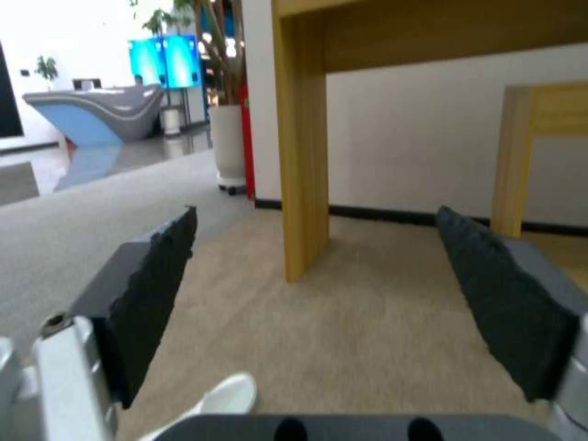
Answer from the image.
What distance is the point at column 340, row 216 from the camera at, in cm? Its depth is about 160.7 cm.
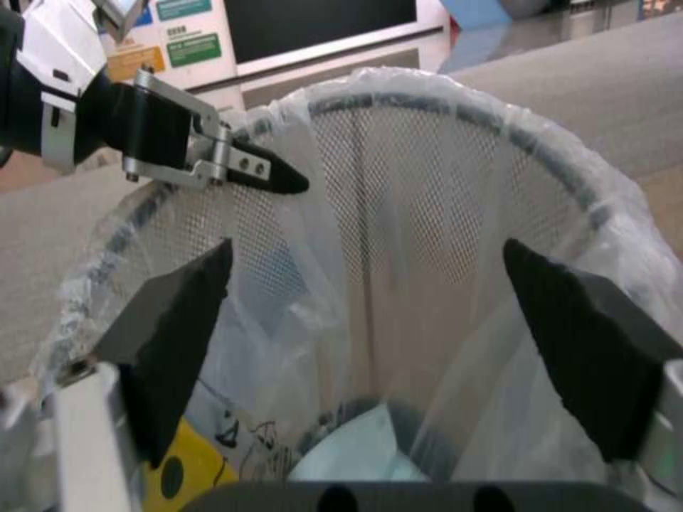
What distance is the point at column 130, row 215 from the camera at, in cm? Its depth is about 15.7 cm.
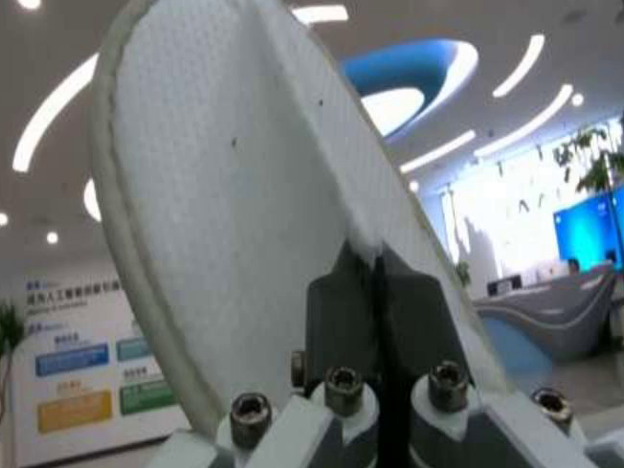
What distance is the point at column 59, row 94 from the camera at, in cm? Its depth is about 396.0 cm.
